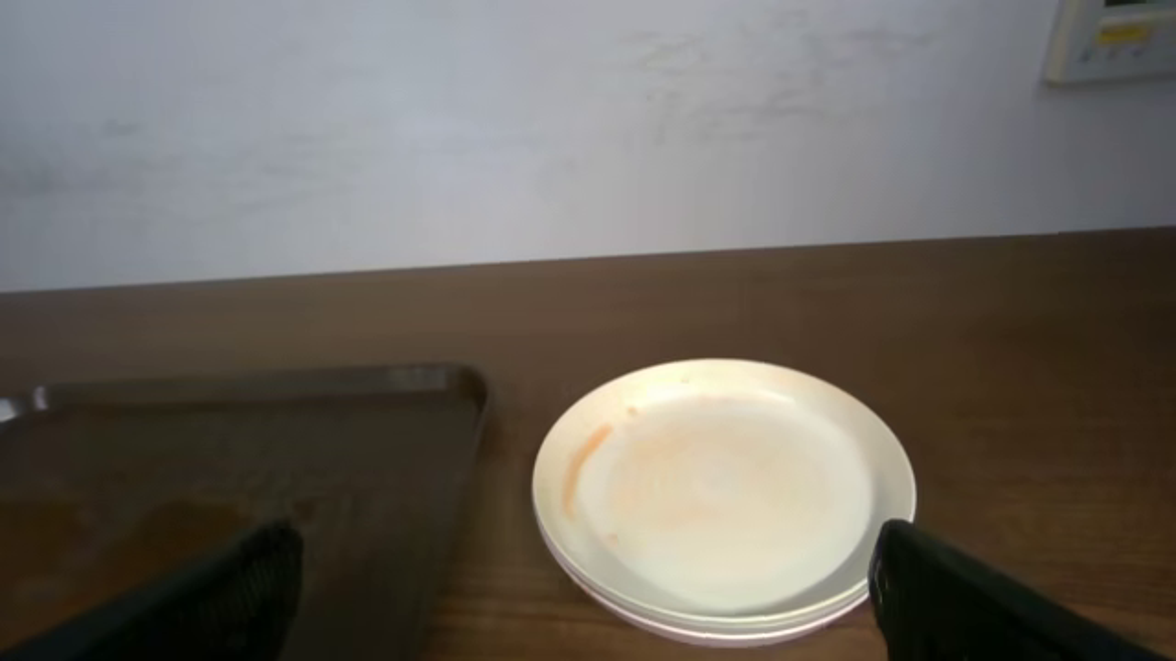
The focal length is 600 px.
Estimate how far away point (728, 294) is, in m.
0.52
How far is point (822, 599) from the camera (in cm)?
24.9
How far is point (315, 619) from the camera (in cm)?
27.9
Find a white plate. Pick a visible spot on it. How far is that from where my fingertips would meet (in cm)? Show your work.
Where the fingertips would meet: pixel (581, 547), depth ≈ 9.5 cm
White plate: pixel (724, 478), depth ≈ 32.6 cm
Ahead = object depth − fingertip depth = 32.6 − 9.5 = 23.1 cm
Right of the fingertips ≈ 7.8 cm
Down from the fingertips ≈ 4.7 cm
Total distance = √(ahead² + right² + down²) = √(23.1² + 7.8² + 4.7²) = 24.8 cm
